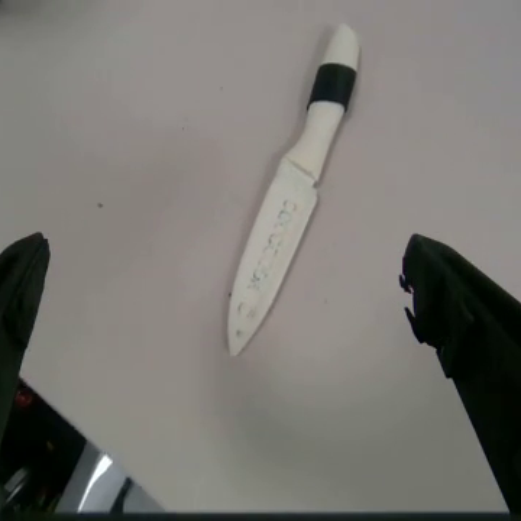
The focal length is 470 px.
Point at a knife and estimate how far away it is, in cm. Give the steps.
Location: (288, 204)
Edge pixels: (228, 347), (357, 40)
Apparent span = √((357 - 228)² + (347 - 40)²) = 333 px
Actual span ≈ 18.7 cm
Distance = focal length · actual span / apparent span = 470 · 18.7 / 333 = 26.4 cm
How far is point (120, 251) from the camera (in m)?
0.256
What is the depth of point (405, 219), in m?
0.253
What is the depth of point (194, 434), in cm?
24.0
